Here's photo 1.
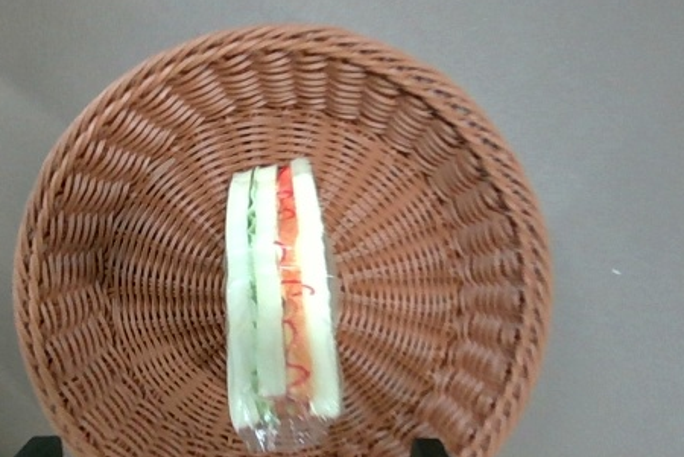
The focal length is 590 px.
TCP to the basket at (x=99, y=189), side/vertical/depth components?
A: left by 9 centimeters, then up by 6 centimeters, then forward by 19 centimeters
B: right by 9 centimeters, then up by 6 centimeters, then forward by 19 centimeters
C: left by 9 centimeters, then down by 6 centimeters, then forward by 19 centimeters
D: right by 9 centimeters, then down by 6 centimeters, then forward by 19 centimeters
A: left by 9 centimeters, then up by 6 centimeters, then forward by 19 centimeters
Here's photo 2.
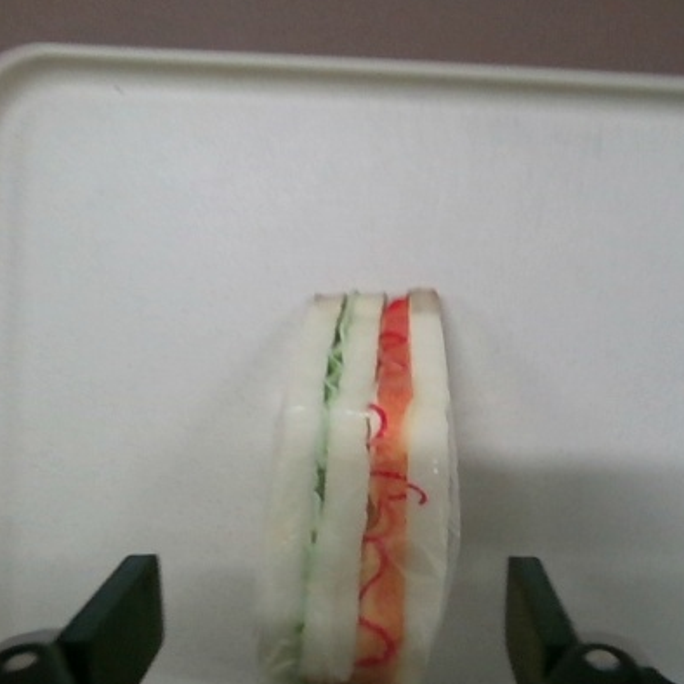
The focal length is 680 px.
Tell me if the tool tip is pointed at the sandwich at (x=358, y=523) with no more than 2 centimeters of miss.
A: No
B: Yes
B: Yes
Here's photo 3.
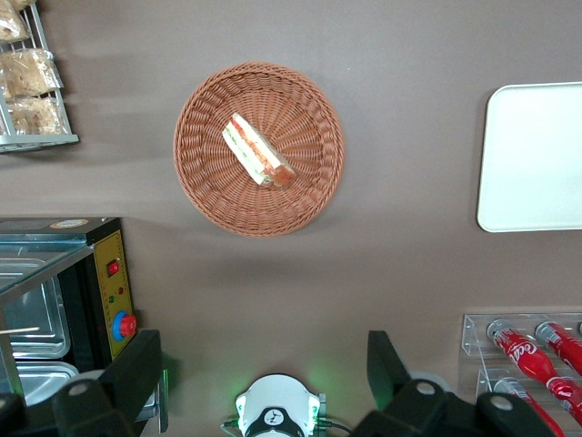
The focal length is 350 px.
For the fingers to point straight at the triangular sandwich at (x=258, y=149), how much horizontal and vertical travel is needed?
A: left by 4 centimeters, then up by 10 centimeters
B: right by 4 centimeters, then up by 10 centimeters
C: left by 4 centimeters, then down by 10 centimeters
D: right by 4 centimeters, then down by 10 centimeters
A: left by 4 centimeters, then up by 10 centimeters
